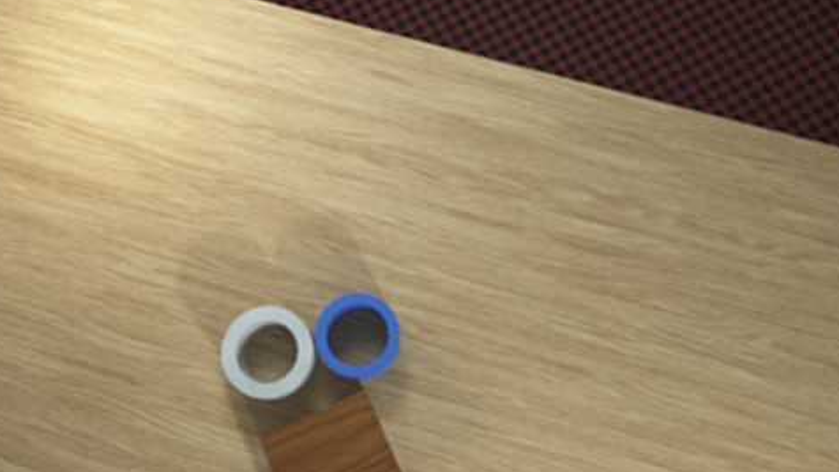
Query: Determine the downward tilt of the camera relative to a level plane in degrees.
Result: 75 degrees.
